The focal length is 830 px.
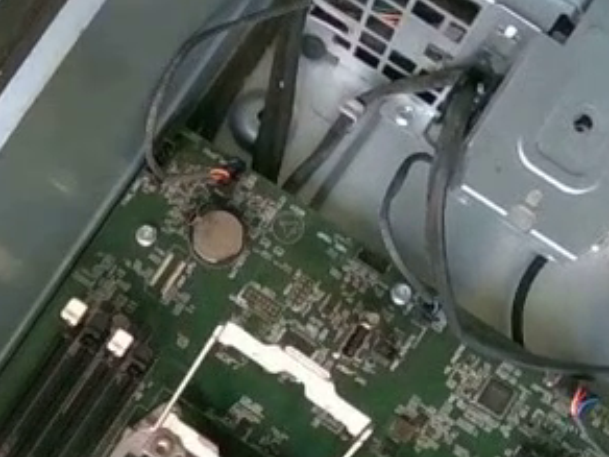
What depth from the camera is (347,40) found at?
1.113ft

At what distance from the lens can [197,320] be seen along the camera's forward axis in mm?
315

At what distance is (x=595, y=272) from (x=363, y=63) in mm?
125

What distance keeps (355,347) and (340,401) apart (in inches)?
0.87

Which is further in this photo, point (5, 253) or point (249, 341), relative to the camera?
point (249, 341)

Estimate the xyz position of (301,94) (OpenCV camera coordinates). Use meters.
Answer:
(-0.002, -0.055, 0.357)

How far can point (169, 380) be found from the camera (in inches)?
12.20

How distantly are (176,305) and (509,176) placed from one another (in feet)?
0.437

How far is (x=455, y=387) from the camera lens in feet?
1.050

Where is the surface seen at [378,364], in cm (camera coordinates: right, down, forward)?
(2.8, 5.2, 31.9)

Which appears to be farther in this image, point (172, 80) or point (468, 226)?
point (468, 226)

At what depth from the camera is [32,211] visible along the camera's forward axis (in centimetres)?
24.4

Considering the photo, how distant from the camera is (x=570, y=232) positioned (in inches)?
9.85

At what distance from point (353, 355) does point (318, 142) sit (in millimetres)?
92

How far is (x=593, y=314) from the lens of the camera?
0.345 m

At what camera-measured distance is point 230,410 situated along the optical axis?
1.016 ft

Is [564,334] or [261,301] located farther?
[564,334]

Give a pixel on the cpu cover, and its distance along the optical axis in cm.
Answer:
[274, 393], 31.3 cm
